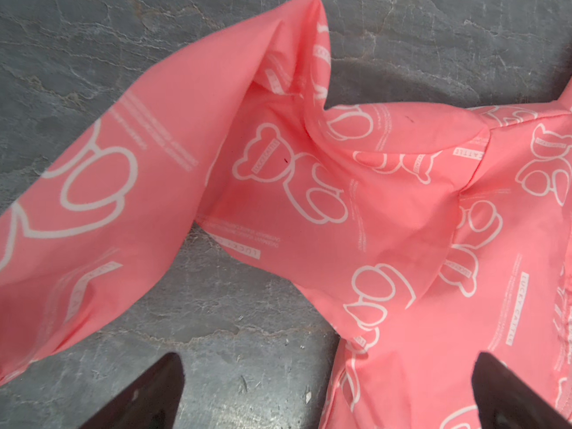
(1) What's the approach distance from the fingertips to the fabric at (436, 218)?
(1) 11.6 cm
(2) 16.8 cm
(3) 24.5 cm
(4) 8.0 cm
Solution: (1) 11.6 cm
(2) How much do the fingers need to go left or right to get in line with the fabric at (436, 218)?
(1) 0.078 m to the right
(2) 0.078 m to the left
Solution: (1) 0.078 m to the right
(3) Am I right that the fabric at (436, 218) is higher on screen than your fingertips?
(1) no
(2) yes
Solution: (2) yes
